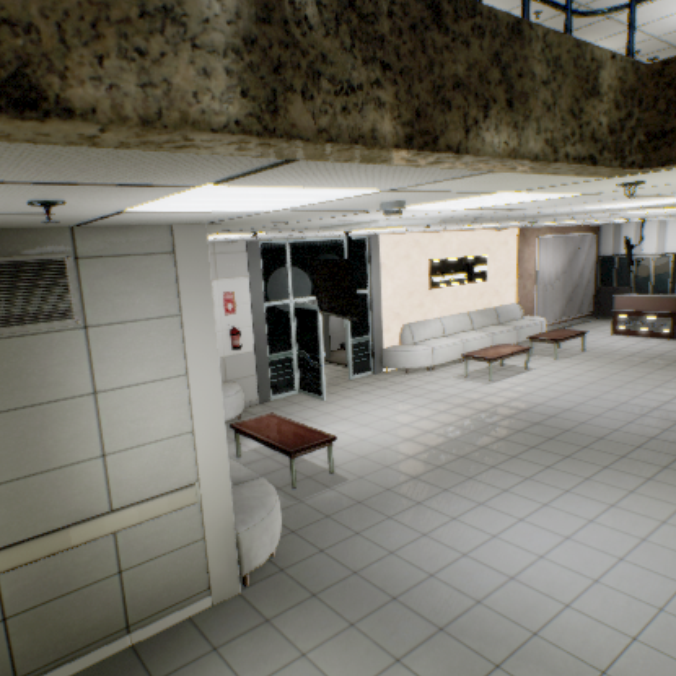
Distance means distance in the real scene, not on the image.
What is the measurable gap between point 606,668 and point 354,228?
4.45 meters

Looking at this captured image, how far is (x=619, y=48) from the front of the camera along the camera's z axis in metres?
11.8

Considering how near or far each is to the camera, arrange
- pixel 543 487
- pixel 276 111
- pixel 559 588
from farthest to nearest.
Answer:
pixel 543 487
pixel 559 588
pixel 276 111

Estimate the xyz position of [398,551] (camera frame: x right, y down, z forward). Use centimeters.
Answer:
(59, 216, 527)

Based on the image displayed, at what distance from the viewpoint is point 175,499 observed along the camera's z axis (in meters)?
4.10

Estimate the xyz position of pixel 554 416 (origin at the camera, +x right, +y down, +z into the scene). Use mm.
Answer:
(3647, 1356, 9233)

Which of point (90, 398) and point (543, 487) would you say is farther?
point (543, 487)

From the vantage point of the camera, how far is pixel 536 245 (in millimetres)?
16894

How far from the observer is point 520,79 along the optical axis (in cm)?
125

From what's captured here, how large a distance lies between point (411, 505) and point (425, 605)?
1769mm

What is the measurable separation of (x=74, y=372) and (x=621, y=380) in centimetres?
1095

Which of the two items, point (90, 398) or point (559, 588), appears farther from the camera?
point (559, 588)

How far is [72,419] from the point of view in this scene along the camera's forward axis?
3572 millimetres

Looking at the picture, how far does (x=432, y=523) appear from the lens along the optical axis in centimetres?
579

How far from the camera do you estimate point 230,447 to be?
826 cm

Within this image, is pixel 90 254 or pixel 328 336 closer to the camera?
pixel 90 254

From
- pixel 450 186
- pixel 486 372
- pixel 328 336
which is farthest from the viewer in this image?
pixel 328 336

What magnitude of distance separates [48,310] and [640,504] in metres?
6.37

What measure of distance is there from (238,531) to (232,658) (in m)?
1.02

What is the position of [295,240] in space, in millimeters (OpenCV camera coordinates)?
(-928, -2018, 10904)

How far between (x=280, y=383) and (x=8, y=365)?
7.84m

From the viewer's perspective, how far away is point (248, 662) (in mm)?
3824

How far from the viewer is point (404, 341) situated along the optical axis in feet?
42.8
